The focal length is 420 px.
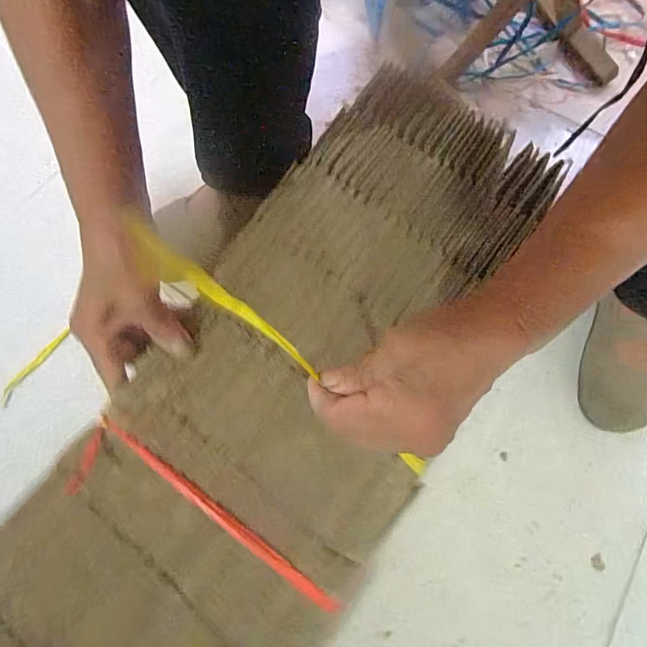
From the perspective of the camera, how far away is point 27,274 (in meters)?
1.14

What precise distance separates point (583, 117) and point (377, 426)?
0.62 metres

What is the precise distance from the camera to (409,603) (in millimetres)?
391

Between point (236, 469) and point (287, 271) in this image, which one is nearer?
point (236, 469)

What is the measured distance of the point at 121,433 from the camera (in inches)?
11.89

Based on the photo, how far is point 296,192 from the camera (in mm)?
379

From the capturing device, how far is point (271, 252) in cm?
35.6

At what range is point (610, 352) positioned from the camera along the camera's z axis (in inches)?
16.89

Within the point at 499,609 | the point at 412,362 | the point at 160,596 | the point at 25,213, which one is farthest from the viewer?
the point at 25,213

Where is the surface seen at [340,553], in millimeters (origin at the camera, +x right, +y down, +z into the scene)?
(11, 155, 280)

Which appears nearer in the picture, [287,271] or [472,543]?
[287,271]

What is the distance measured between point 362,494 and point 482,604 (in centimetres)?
21.3

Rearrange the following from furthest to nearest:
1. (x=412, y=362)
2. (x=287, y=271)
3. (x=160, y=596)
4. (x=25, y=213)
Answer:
(x=25, y=213)
(x=287, y=271)
(x=160, y=596)
(x=412, y=362)

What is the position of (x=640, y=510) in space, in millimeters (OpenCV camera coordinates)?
(318, 188, 417)

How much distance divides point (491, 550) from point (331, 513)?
21.5cm

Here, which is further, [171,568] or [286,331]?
[286,331]

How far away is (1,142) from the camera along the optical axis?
3.514 ft

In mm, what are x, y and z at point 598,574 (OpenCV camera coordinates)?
(263, 240, 397)

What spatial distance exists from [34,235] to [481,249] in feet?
4.22

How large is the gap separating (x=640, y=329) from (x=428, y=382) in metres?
0.35

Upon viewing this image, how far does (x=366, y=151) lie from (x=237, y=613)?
1.255 ft

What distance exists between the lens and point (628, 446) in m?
0.44

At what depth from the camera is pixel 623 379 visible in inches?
16.60
